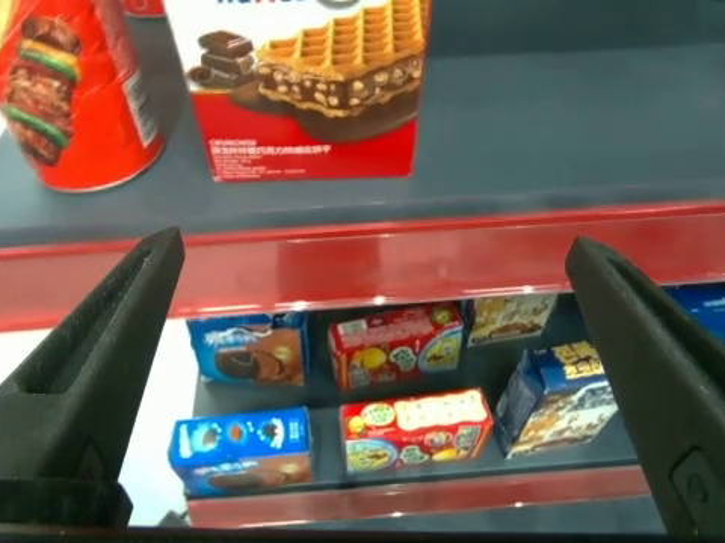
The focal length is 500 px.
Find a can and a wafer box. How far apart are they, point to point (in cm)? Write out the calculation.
Can: pixel (49, 53), depth ~ 18.9 cm
Wafer box: pixel (302, 67), depth ~ 19.1 cm
Offset across the image ~ 9.8 cm
Depth offset = 19.1 - 18.9 = 0.2 cm
Distance = sqrt(offset across the image**2 + depth offset**2) = sqrt(9.8**2 + 0.2**2) = 9.8 cm
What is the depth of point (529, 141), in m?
0.25
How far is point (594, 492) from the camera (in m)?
0.54
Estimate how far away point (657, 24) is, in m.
0.32
